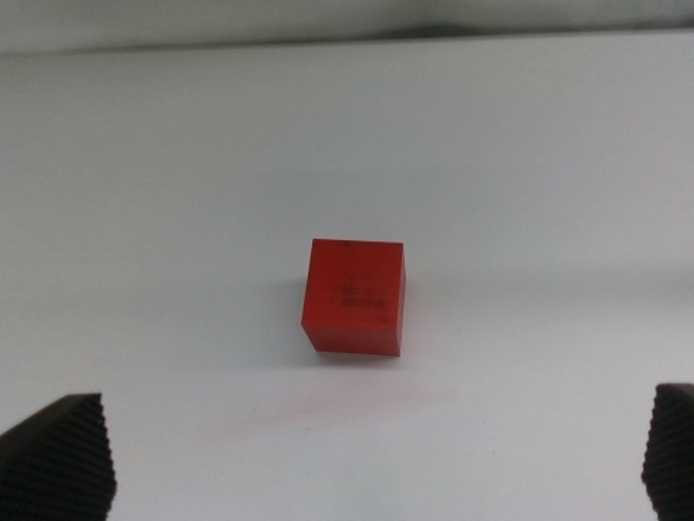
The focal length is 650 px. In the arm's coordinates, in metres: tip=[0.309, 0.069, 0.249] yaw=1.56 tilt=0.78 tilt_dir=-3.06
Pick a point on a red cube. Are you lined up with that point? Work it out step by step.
Red cube: at (353, 295)
Spot straight below the gripper: (414, 516)
Error right in the picture ~ -0.028 m
Error up in the picture ~ 0.107 m
Picture right, in the arm's axes = (cos(yaw), sin(yaw)) = (cos(1.56), sin(1.56)) = (0.011, 1.000)
Picture up, in the arm's axes = (-sin(yaw), cos(yaw)) = (-1.000, 0.011)
Move = error right * picture right + error up * picture up = -0.028 * (0.011, 1.000) + 0.107 * (-1.000, 0.011) = (-0.107, -0.027) m
Target = tip + move = (0.309, 0.069) + (-0.107, -0.027) = (0.202, 0.042) m
Length of the move = sqrt((-0.107)**2 + (-0.027)**2) = 0.110 m
Lined up (within 0.02 m)? 0.110 >= 0.02, so no
